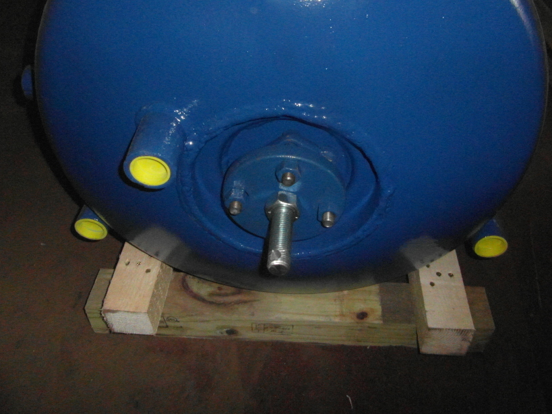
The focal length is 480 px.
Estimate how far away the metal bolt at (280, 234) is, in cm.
64.3
